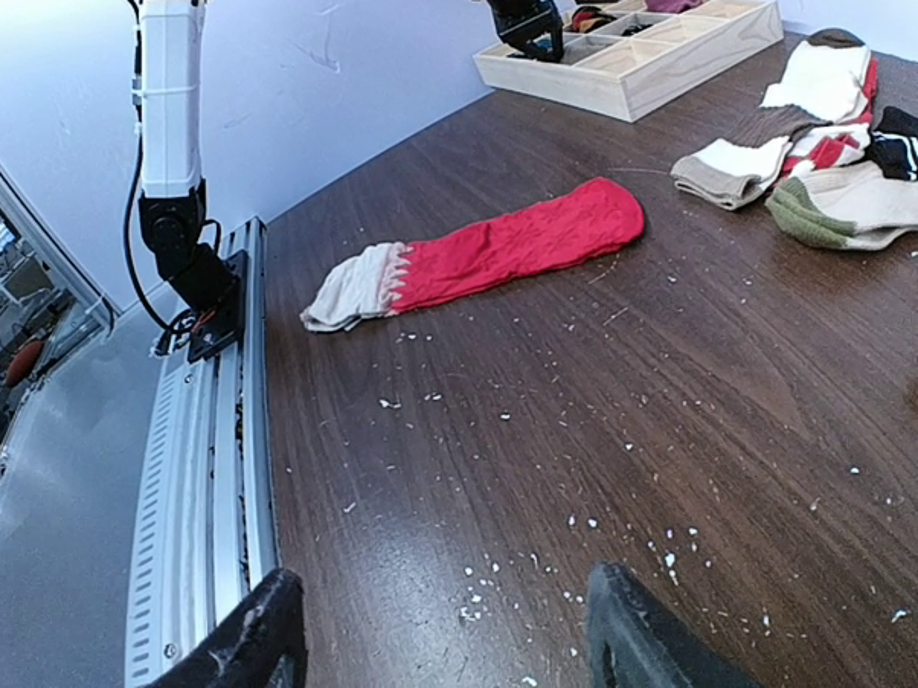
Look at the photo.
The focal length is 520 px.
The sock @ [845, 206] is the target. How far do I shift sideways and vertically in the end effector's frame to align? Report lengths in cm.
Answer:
24.5 right / 5.4 up
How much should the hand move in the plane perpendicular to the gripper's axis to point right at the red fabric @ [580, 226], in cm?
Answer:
10.0 right / 0.7 up
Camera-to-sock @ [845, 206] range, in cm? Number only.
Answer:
24.0
